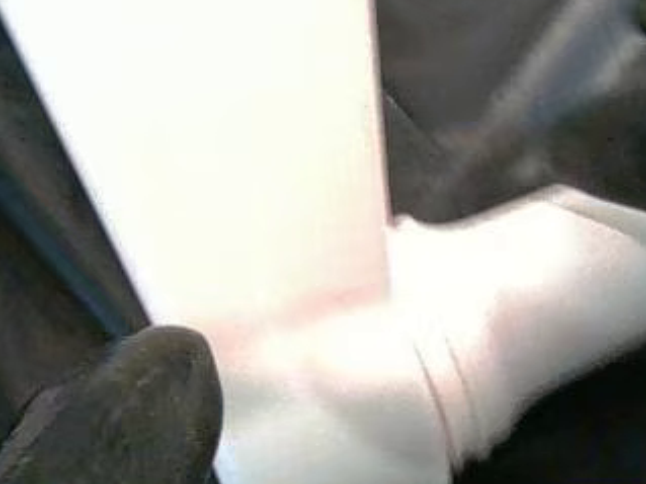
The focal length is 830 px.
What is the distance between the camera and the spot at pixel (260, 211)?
about 10.6 cm
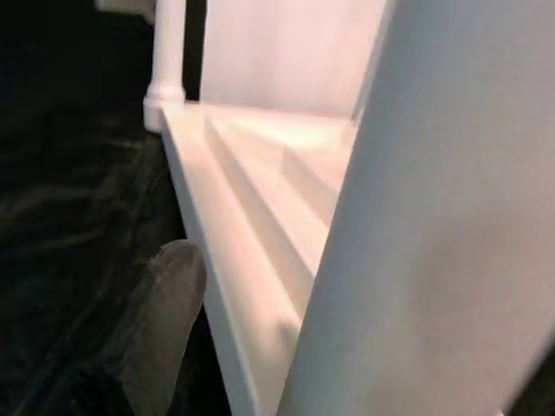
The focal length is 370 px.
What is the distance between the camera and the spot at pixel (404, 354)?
about 7.9 cm
